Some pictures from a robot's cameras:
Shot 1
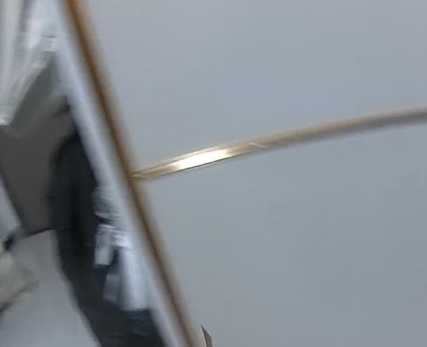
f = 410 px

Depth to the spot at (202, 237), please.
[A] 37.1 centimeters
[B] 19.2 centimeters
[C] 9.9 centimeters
A
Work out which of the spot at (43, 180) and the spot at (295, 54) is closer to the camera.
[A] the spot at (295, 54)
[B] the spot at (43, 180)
A
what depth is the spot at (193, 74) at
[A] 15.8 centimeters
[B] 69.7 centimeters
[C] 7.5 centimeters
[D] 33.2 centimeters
D
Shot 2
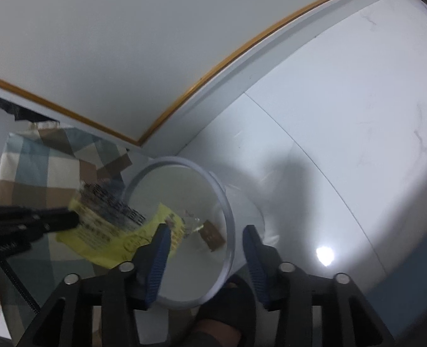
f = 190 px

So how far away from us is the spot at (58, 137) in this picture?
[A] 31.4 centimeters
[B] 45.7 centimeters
A
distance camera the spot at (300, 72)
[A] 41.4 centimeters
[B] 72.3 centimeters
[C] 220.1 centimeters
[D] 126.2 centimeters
A
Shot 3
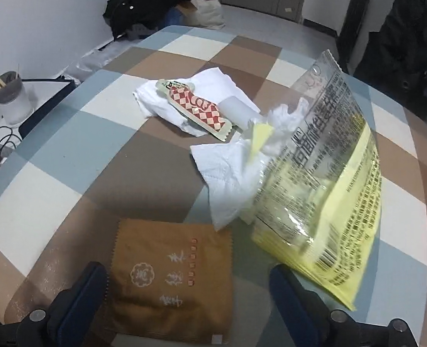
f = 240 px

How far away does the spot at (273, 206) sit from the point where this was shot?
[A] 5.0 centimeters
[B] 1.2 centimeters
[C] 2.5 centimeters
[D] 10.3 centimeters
D
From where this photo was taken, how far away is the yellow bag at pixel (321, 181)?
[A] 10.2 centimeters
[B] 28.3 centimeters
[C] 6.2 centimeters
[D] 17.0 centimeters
A
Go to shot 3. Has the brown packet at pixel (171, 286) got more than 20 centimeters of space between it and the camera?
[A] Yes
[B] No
B
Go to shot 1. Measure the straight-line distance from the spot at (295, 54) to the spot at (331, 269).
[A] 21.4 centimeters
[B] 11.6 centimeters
A
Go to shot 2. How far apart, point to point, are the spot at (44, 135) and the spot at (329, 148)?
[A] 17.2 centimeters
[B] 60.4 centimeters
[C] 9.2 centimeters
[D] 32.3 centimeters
B
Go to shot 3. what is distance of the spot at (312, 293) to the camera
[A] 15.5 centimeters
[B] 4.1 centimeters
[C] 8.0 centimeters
C
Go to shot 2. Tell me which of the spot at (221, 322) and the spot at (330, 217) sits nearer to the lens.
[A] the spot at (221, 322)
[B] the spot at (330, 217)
A
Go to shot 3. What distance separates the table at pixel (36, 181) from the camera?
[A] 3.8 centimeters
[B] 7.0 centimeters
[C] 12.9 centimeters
C
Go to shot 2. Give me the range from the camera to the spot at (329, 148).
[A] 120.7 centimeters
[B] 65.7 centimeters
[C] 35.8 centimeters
C
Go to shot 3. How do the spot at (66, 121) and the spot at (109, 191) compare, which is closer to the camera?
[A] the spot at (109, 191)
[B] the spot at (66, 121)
A
